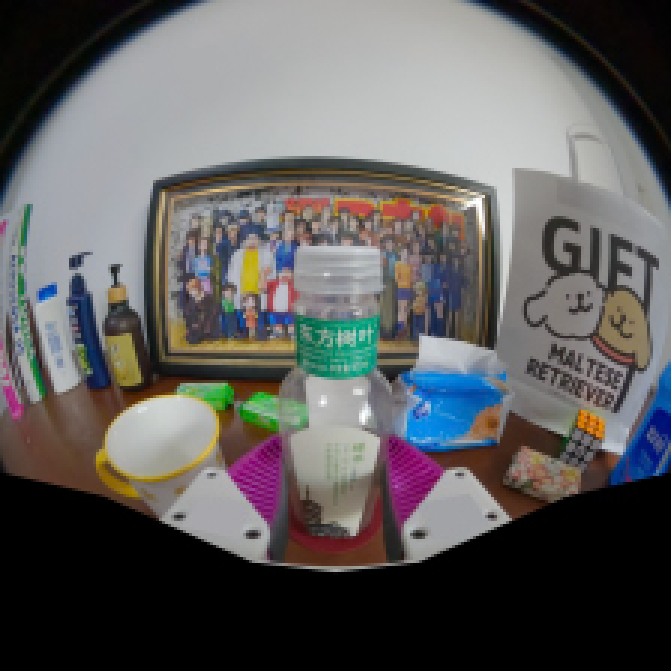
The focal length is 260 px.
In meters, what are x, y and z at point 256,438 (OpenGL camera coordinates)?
(-0.092, -0.119, -0.270)

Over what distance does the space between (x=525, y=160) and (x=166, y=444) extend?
2.638ft

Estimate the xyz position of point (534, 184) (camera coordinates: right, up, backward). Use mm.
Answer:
(260, 197, -220)

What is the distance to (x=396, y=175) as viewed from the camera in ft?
1.119

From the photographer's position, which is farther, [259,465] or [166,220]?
[166,220]

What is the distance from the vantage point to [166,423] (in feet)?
0.590

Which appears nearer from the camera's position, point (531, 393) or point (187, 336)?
point (531, 393)

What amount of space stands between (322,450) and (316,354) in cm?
4.2

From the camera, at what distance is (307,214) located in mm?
361

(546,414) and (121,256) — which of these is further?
(121,256)

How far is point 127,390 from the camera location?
0.312m

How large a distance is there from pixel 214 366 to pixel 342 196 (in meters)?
0.330

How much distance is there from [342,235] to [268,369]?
230 millimetres

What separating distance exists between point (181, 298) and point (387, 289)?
1.071 feet

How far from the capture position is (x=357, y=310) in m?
0.100

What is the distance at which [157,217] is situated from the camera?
319 mm

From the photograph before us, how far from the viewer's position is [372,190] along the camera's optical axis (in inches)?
14.24

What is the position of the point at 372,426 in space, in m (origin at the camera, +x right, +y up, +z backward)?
(0.015, -0.040, -0.106)

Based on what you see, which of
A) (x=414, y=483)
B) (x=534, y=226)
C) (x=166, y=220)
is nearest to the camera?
(x=414, y=483)

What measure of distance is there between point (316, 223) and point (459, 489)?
0.371 metres

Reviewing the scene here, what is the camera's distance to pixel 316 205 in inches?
14.19

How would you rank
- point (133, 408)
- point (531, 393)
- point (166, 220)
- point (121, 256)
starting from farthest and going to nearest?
point (121, 256) > point (166, 220) > point (531, 393) > point (133, 408)

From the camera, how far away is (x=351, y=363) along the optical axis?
105 millimetres
